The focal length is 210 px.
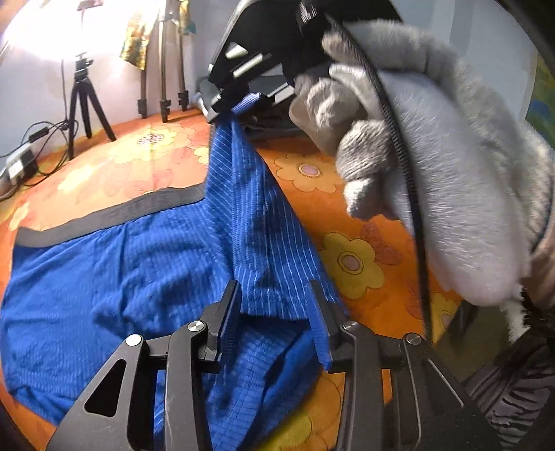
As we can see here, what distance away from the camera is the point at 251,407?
99 mm

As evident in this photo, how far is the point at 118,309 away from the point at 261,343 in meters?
0.104

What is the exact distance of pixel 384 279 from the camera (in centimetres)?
18.4

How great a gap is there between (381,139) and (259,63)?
104mm

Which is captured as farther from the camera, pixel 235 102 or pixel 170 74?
pixel 170 74

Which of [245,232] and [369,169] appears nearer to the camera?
[369,169]

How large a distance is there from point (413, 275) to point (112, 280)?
29.0 centimetres

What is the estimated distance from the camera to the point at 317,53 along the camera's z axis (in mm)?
84

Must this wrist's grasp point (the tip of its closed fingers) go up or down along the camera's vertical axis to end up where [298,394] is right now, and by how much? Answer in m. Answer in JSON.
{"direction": "down", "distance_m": 0.073}

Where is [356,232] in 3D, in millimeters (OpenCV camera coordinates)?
(91, 2, 224)

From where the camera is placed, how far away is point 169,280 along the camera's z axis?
0.141 m

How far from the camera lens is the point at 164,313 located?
0.124 metres

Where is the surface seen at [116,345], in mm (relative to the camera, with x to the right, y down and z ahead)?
(-109, 79, 102)

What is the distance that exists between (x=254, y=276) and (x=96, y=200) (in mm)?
232

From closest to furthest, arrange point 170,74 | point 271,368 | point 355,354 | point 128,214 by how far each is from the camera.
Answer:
point 355,354 → point 271,368 → point 128,214 → point 170,74

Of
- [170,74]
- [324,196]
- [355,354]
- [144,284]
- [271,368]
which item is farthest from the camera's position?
[170,74]

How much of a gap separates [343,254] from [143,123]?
48.5 cm

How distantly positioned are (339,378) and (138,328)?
0.471ft

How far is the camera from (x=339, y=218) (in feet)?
0.771

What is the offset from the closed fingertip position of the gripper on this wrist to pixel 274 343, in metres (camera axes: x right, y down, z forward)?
(0.000, 0.042, 0.001)

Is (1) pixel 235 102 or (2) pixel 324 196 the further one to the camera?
(2) pixel 324 196

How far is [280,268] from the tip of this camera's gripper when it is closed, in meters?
0.022

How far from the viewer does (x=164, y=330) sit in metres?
0.116

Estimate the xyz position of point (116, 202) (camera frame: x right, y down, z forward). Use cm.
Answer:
(-18.9, -3.5, 20.4)

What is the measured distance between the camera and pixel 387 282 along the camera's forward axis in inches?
7.19

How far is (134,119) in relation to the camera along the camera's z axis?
396 mm

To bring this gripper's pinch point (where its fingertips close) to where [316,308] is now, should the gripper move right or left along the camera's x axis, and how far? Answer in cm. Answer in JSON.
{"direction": "right", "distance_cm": 2.0}
